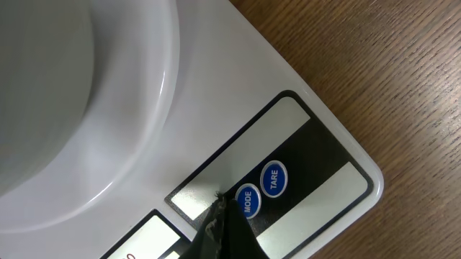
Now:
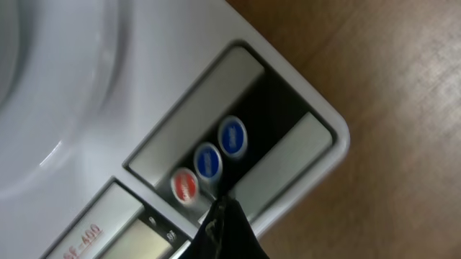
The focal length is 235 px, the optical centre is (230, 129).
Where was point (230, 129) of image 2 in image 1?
[273, 172]
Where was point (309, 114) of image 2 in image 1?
[349, 163]
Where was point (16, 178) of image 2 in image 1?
[66, 209]
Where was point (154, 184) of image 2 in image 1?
[193, 219]
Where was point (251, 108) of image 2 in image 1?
[295, 154]
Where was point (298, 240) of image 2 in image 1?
out of view
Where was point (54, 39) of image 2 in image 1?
[119, 82]
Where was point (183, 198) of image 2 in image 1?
hidden
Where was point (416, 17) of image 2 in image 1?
[452, 75]
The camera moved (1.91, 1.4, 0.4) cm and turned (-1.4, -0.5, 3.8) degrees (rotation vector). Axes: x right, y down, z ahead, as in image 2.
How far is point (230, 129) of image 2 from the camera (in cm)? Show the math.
Same point in image 1: (273, 172)
Lens distortion: small
With the camera's turn undone = (273, 172) rotated by (1.4, 0.5, -3.8) degrees = (278, 163)
Disparity in x = 278 − 230 = 48 px
Pixels from centre = 278 − 230 = 48 px
Depth = (focal length × move right − pixels from centre × move ahead) / disparity = (235 × 1.91 − 48 × 0.4) / 48 = (448.85 − 19.2) / 48 = 429.65 / 48 = 9.0 cm
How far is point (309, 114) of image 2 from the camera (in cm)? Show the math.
Same point in image 1: (349, 163)
Lens distortion: small
With the camera's turn undone = (349, 163) rotated by (1.4, 0.5, -3.8) degrees = (353, 149)
Disparity in x = 353 − 309 = 44 px
Pixels from centre = 353 − 230 = 123 px
Depth = (focal length × move right − pixels from centre × move ahead) / disparity = (235 × 1.91 − 123 × 0.4) / 44 = (448.85 − 49.2) / 44 = 399.65 / 44 = 9.1 cm
